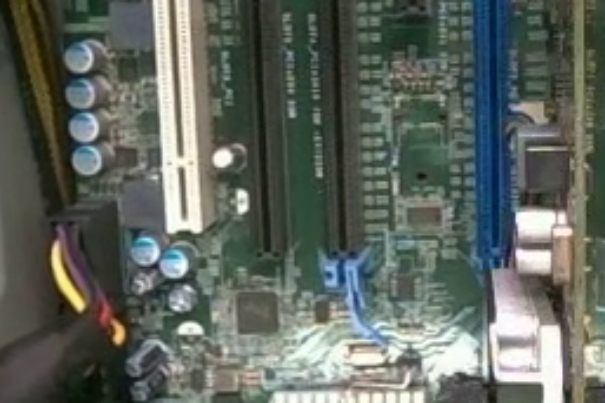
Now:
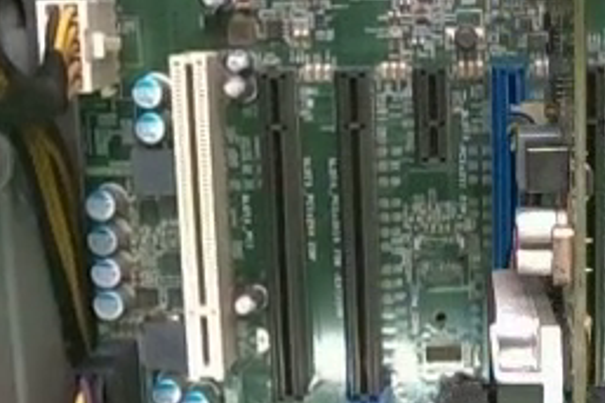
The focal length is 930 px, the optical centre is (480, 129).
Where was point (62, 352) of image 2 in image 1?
[39, 203]
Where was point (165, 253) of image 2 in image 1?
[145, 111]
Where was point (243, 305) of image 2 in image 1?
[222, 159]
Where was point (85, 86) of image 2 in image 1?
out of view
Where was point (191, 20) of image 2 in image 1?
out of view
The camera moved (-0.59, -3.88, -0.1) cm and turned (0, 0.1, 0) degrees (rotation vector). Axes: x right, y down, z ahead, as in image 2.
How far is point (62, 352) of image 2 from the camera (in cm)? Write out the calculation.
Same point in image 1: (39, 203)
Lens distortion: small
With the camera's turn undone = (39, 203) rotated by (0, -0.1, 0) degrees = (37, 203)
Disparity in y = 203 - 352 = -149 px
Pixels from centre = 203 - 129 = 74 px
Depth = (focal length * move down - pixels from centre * move ahead) / disparity = (930 * (-3.88) - 74 * (-0.1)) / (-149) = (-3608.4 - (-7.4)) / (-149) = -3601 / (-149) = 24.2 cm
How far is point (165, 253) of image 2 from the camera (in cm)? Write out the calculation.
Same point in image 1: (145, 111)
Lens distortion: small
With the camera's turn undone = (145, 111) rotated by (0, -0.1, 0) degrees = (143, 111)
Disparity in y = 111 - 253 = -142 px
Pixels from centre = 111 - 129 = -18 px
Depth = (focal length * move down - pixels from centre * move ahead) / disparity = (930 * (-3.88) - (-18) * (-0.1)) / (-142) = (-3608.4 - 1.8) / (-142) = -3610.2 / (-142) = 25.4 cm
